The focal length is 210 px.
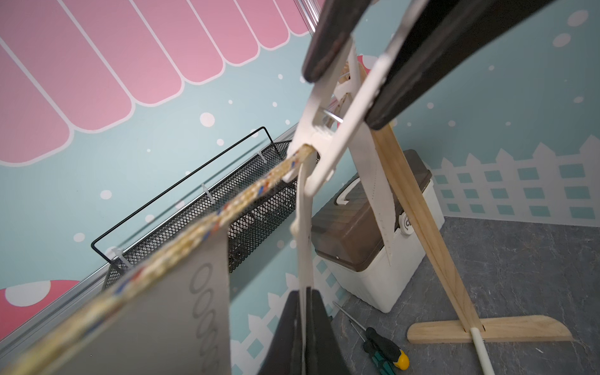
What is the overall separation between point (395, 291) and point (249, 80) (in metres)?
0.582

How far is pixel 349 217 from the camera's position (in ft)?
1.529

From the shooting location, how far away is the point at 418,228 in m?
0.288

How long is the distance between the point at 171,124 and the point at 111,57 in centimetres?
14.6

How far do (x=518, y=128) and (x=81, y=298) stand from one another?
84.1cm

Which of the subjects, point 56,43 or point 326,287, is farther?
point 326,287

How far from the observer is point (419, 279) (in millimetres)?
509

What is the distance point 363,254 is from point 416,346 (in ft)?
0.587

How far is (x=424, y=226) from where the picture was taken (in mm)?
285

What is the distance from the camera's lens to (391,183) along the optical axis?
0.268 metres

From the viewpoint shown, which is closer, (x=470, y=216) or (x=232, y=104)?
(x=232, y=104)

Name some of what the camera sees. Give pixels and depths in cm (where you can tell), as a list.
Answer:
- white clothespin (321, 145)
- white box (367, 277): 45.0 cm
- postcard (305, 228)

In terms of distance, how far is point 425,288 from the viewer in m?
0.485

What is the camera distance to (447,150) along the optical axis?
1.803ft

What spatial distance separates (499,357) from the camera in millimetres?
332

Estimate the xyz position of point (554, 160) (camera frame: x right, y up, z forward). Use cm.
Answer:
(50.2, 5.0, 41.2)

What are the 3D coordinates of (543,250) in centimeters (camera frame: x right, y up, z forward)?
(47.1, -11.4, 40.9)

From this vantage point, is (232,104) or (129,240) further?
(232,104)
